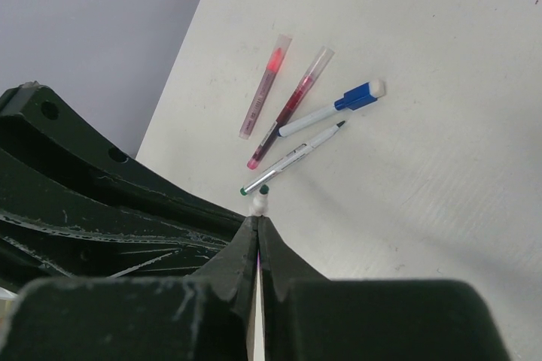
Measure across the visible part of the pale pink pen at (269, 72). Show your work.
Physical size ≈ 11.9 cm
Edge pixels: (243, 137), (285, 36)
Size in pixels = √((285 - 243)² + (137 - 36)²) = 109 px
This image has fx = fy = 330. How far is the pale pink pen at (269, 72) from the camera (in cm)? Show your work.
Distance = focal length · physical size / size in pixels = 330 · 11.9 / 109 = 36.0 cm
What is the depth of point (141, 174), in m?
0.16
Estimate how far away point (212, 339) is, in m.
0.04
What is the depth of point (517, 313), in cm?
16.9
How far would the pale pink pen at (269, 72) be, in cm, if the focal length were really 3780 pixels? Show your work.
Distance = focal length · physical size / size in pixels = 3780 · 11.9 / 109 = 412.7 cm
